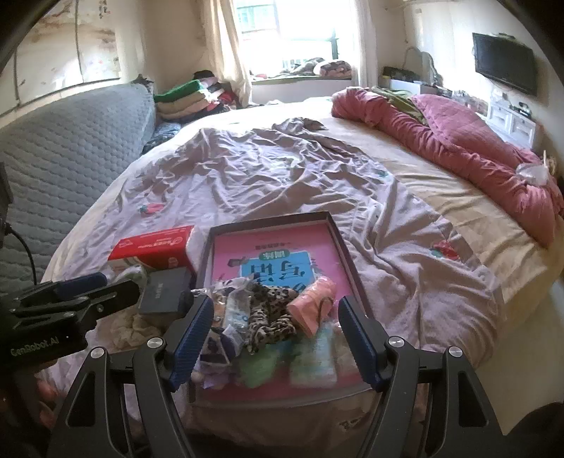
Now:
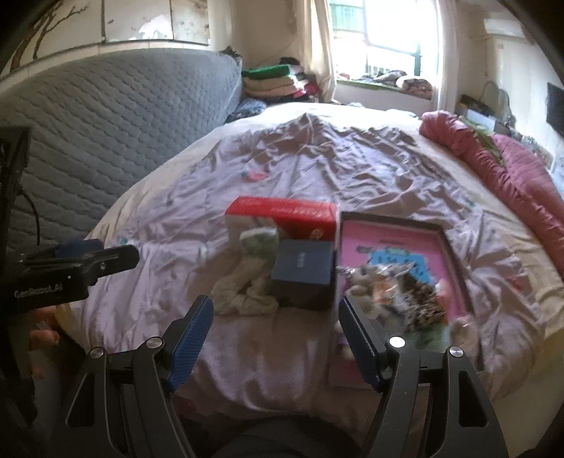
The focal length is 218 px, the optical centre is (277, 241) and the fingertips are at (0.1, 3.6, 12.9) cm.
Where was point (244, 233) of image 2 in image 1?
[119, 275]
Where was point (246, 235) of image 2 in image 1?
[120, 277]
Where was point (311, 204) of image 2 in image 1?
[172, 232]
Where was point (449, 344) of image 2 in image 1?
[333, 354]
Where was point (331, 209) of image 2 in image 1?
[185, 233]
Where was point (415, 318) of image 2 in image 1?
[252, 338]
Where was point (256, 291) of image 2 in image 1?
[137, 324]
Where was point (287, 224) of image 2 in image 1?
[147, 258]
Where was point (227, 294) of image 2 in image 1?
[120, 330]
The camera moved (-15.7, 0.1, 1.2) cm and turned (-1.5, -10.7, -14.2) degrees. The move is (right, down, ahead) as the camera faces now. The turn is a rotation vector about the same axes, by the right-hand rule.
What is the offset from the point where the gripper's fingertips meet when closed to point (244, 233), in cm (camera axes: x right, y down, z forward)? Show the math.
Same point in image 1: (119, 275)
Lens distortion: too large to triangulate
Depth by eye ≈ 31.4 cm
Right of the camera ≈ -4.9 cm
Down from the camera ≈ -1.1 cm
From the fingertips = (right, down, depth) − fingertips = (-4.9, -1.1, 31.4) − (0.1, 3.6, 12.9) = (-5.0, -4.7, 18.5) cm
If I closed now, would that point be between the fingertips? no
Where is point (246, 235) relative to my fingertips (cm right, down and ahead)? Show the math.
Same point in image 1: (120, 277)
Lens distortion: too large to triangulate
Depth by eye ≈ 31.0 cm
Right of the camera ≈ -4.5 cm
Down from the camera ≈ -0.7 cm
From the fingertips = (right, down, depth) − fingertips = (-4.5, -0.7, 31.0) − (0.1, 3.6, 12.9) = (-4.6, -4.3, 18.1) cm
If I closed now, would that point be between the fingertips? no
